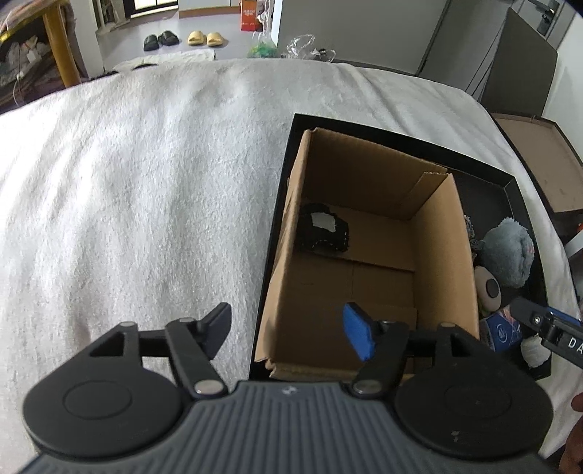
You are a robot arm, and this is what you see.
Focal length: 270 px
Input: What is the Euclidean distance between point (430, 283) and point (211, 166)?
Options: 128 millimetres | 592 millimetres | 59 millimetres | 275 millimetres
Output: 275 millimetres
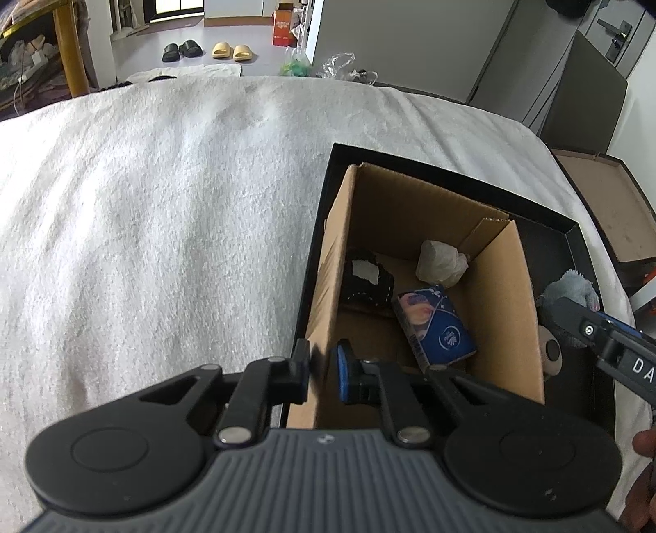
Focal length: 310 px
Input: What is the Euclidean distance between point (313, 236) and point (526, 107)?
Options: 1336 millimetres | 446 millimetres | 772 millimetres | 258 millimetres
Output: 1336 millimetres
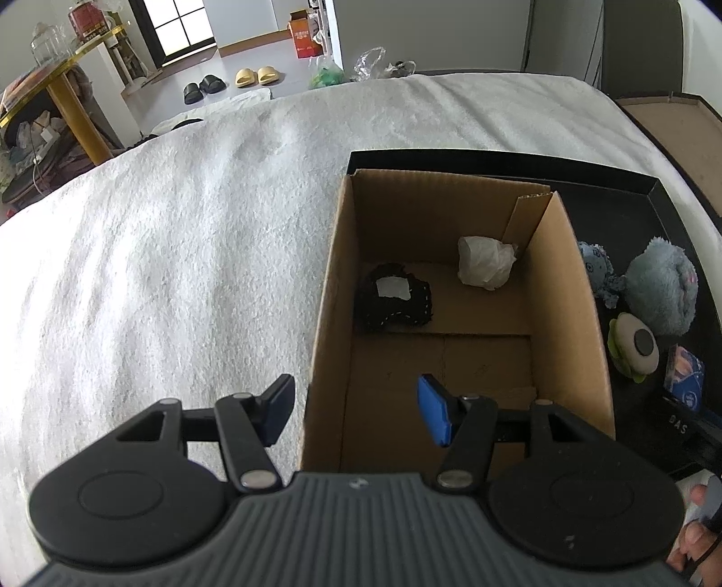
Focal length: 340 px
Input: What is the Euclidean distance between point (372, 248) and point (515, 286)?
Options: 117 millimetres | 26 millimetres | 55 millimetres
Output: 117 millimetres
